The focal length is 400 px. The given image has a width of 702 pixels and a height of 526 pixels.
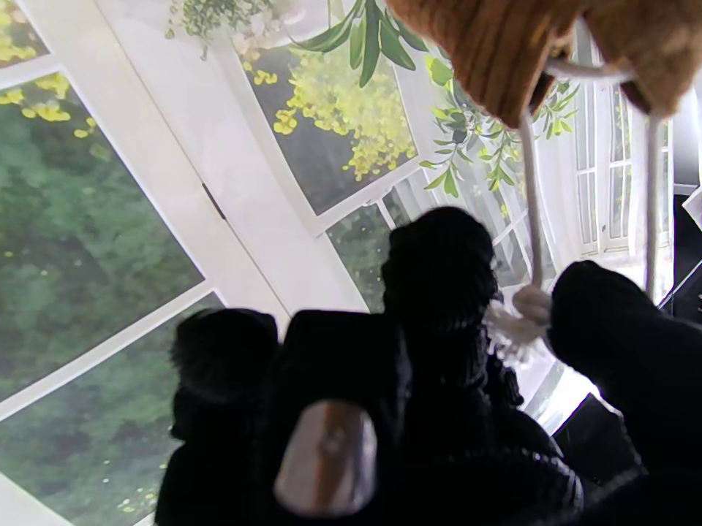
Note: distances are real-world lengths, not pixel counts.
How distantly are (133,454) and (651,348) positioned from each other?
0.46 m

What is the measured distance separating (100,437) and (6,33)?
33.3 cm

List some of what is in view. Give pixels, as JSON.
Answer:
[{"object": "cord", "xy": [533, 219]}, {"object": "bag", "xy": [499, 44]}]

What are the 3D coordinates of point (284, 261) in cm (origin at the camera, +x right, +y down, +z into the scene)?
(-7.4, -0.3, 46.2)

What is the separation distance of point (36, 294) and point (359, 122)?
35.1 cm

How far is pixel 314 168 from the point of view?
45.9 cm

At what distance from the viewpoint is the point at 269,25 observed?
392 mm

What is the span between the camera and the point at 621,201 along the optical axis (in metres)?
0.89

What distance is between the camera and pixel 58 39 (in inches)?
12.54

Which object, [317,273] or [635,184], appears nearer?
[317,273]

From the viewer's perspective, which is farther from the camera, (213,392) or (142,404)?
(142,404)

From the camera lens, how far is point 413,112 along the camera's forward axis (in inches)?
20.45

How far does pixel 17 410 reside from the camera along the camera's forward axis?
349 mm

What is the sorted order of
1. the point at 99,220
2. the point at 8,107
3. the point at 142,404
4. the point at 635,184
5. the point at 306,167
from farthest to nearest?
the point at 635,184, the point at 306,167, the point at 142,404, the point at 99,220, the point at 8,107

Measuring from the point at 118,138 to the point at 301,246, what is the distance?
0.657 ft

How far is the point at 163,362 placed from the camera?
0.41 metres

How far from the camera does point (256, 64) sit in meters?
0.40

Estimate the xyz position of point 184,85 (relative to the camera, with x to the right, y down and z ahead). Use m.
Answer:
(-0.146, -0.159, 0.368)
